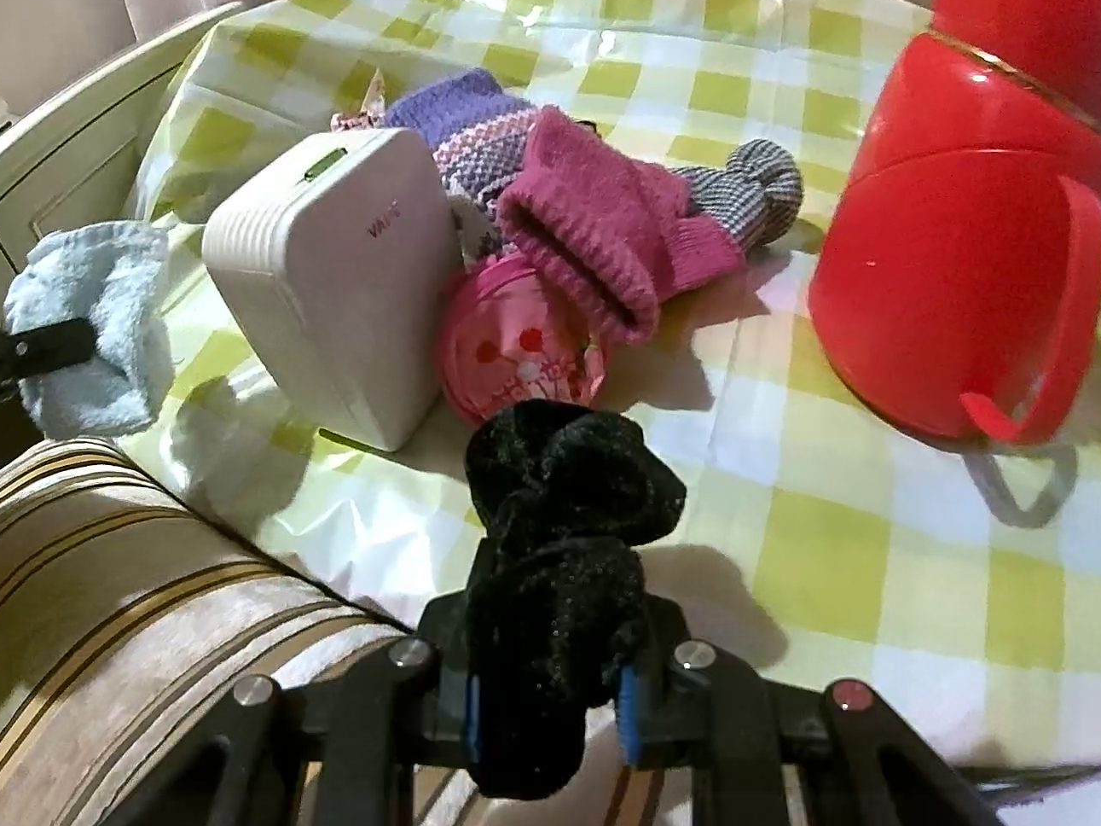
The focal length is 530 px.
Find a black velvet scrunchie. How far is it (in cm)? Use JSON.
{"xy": [559, 515], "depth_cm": 10.7}
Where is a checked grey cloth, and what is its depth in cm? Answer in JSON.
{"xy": [751, 184], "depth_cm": 25.5}
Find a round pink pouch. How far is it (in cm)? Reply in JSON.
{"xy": [524, 354], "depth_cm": 19.7}
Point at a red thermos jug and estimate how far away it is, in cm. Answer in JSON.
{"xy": [976, 200], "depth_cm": 12.8}
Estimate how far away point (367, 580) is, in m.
0.189
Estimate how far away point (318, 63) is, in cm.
37.8
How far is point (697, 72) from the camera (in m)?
0.432
